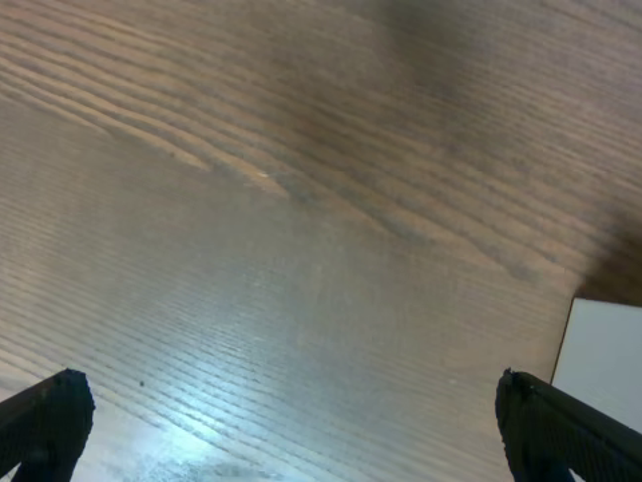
What's the camera's distance to the spot at pixel (375,87)?
1: 656 mm 2: 310 mm 3: 451 mm 4: 955 mm
2

If you measured straight from the spot at pixel (340,249) to the spot at pixel (158,94) with a ruler, what would you get?
1: 269 mm 2: 169 mm 3: 67 mm 4: 106 mm
2

what is distance between the spot at pixel (627,154) and the spot at pixel (375,87)
1: 781 mm 2: 90 mm 3: 380 mm 4: 184 mm
4

How far from the camera would you say the spot at pixel (627,154) is?
1: 320 mm 2: 178 mm 3: 574 mm
1

How far is the spot at pixel (14,423) from me, looking through this camera?
1: 119 mm 2: 40 mm 3: 206 mm 4: 69 mm
4

Along the viewing direction, how far away is the spot at pixel (340,249)?
1: 304 mm 2: 531 mm
1

